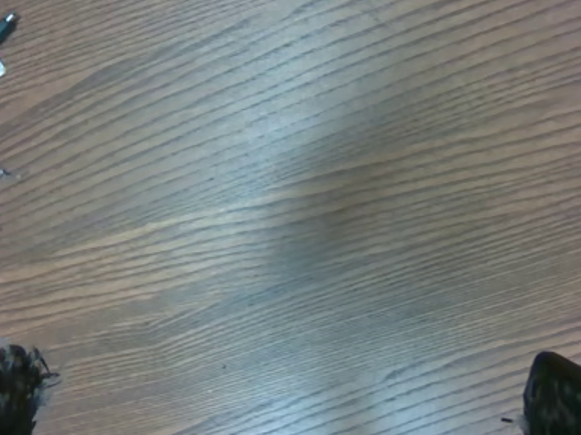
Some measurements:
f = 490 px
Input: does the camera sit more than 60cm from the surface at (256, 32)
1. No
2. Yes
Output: 1
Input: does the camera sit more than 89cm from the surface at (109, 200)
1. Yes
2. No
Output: 2
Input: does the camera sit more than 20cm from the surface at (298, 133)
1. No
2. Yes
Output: 2
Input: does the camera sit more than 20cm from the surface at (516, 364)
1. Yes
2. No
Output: 1
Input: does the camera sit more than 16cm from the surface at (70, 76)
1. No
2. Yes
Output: 2
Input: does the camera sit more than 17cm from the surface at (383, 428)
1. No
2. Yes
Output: 2
